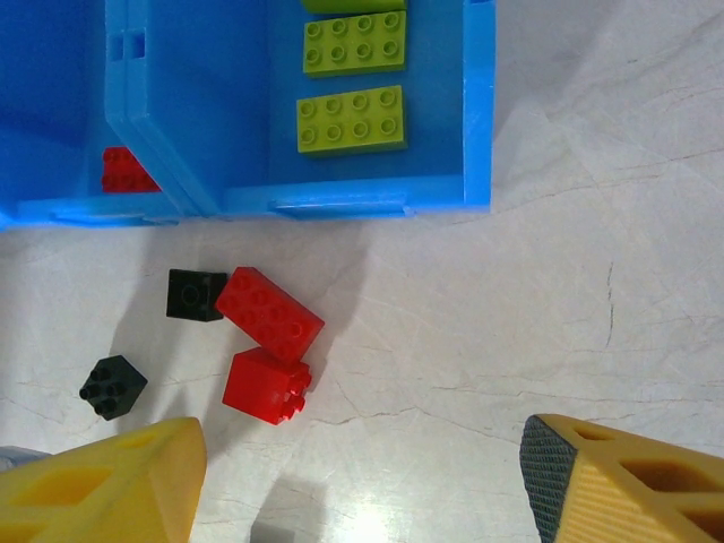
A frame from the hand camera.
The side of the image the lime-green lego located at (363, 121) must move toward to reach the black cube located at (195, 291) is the left.
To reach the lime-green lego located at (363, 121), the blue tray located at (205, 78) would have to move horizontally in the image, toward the right.
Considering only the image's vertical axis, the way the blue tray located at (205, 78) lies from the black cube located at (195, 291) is up.
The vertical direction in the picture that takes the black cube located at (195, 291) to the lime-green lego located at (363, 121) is up.
